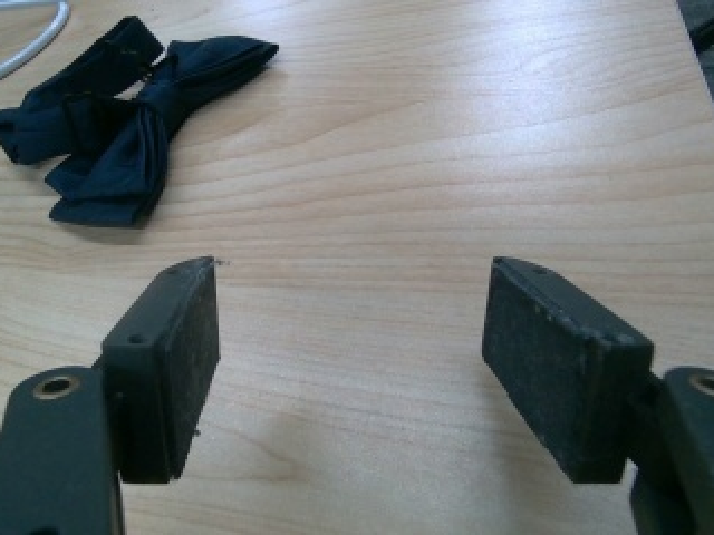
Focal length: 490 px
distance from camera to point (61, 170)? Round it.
About 18 centimeters from the camera.
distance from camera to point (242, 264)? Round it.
About 15 centimeters from the camera.
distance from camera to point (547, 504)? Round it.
About 10 centimeters from the camera.
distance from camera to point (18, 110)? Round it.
About 19 centimeters from the camera.
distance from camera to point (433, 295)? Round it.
About 13 centimeters from the camera.
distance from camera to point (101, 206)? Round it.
About 16 centimeters from the camera.
